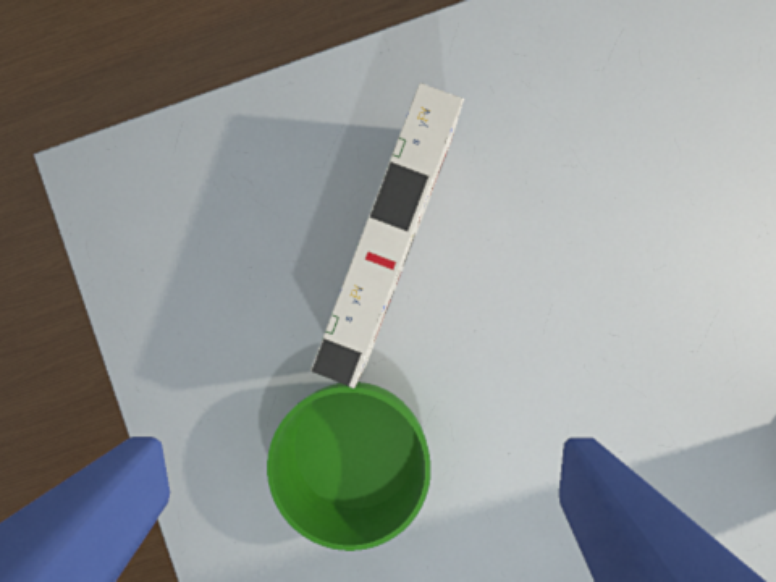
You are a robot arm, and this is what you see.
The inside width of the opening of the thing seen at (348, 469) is 122 mm.
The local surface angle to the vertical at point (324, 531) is 4°.
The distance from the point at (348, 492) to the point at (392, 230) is 247 mm.
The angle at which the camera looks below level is 87°.
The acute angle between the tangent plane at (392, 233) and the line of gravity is 90°.
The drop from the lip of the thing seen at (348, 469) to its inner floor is 48 mm.
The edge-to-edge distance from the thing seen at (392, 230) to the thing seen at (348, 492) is 10 mm.
